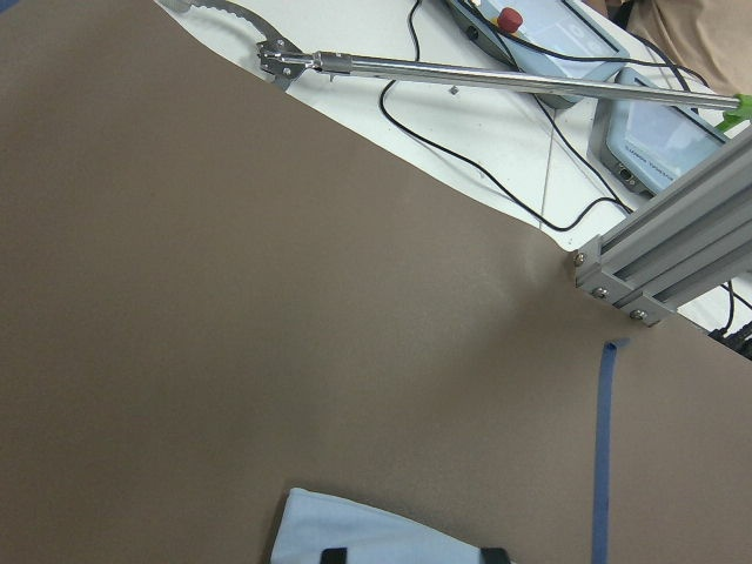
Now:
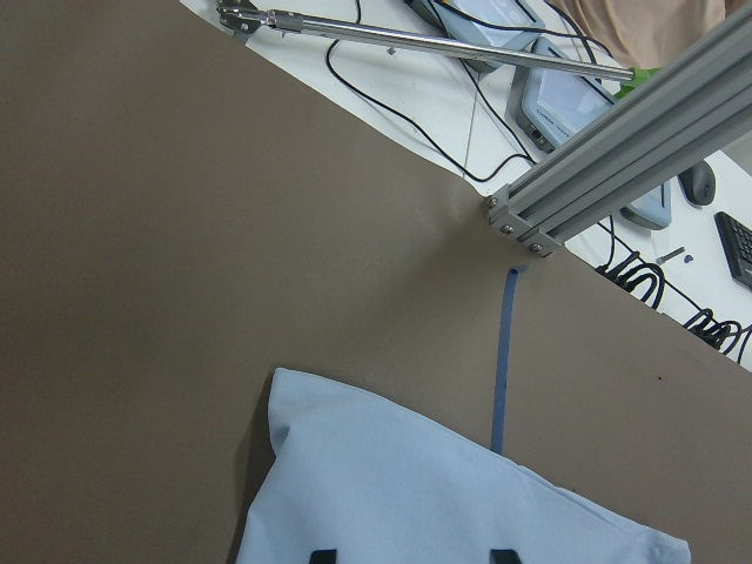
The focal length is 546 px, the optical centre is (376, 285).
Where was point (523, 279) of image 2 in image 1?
[624, 356]
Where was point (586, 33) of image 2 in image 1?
[676, 62]
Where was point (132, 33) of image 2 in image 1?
[139, 78]
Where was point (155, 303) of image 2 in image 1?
[132, 410]
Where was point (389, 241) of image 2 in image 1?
[446, 313]
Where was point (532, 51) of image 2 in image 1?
[616, 82]
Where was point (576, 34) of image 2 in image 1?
[665, 63]
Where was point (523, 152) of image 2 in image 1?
[611, 195]
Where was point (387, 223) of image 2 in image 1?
[444, 290]
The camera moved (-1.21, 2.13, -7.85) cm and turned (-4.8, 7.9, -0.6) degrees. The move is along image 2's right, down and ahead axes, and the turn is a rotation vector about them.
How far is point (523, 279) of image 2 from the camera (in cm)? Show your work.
In image 1: (624, 356)
Lens distortion: small
Without the rotation = (624, 356) rotated by (4.8, -7.9, 0.6) degrees = (536, 309)
Disparity in y = 309 - 279 = 30 px
Pixels from centre = 309 - 285 = 24 px
Depth = (focal length × move down - pixels from centre × move ahead) / disparity = (546 × 2.13 - 24 × (-7.85)) / 30 = (1162.98 - (-188.4)) / 30 = 1351.38 / 30 = 45.0 cm
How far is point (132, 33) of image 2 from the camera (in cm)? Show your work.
In image 1: (139, 78)
Lens distortion: small
Without the rotation = (139, 78) rotated by (4.8, -7.9, 0.6) degrees = (34, 2)
Disparity in x = 34 - 132 = -98 px
Pixels from centre = 34 - 376 = -342 px
Depth = (focal length × move right - pixels from centre × move ahead) / disparity = (546 × (-1.21) - (-342) × (-7.85)) / (-98) = (-660.66 - 2684.7) / (-98) = -3345.36 / (-98) = 34.1 cm
